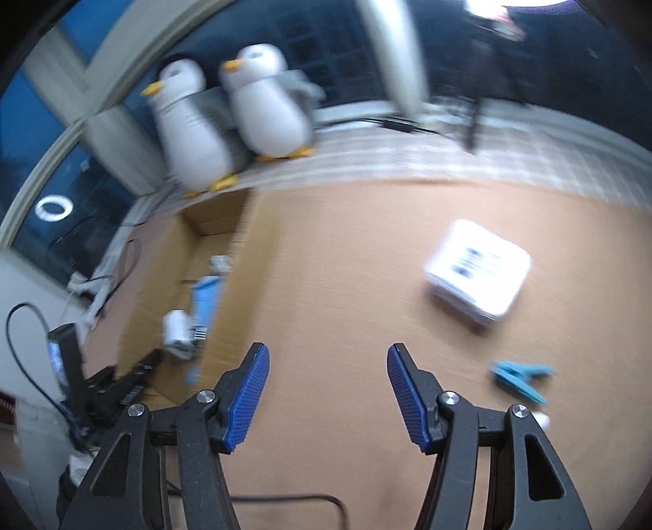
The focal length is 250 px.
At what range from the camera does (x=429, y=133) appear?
0.301 m

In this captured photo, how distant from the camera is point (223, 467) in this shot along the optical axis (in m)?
0.188

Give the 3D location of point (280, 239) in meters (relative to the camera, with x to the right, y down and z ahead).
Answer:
(-0.055, -0.051, 0.294)

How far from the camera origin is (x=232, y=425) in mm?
65

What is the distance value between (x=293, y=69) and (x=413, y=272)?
403 millimetres

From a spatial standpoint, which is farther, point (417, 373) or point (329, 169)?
point (329, 169)

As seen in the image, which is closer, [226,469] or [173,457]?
[226,469]

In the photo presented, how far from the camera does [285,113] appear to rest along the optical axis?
0.302 meters

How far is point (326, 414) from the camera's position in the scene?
18.7 cm

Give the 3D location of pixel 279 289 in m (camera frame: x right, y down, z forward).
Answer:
(-0.050, 0.007, 0.261)

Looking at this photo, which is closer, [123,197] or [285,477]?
[285,477]

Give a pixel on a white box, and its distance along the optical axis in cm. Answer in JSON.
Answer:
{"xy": [476, 270], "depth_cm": 17.2}

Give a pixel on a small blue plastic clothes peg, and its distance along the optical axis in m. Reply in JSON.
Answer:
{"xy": [521, 376], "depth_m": 0.135}

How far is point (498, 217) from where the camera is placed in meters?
0.208

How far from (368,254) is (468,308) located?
0.359 ft

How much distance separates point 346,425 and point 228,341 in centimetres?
12.6

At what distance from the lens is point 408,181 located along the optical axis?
0.267 metres

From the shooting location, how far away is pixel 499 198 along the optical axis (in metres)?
0.216

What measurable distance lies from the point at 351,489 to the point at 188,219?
39.1cm
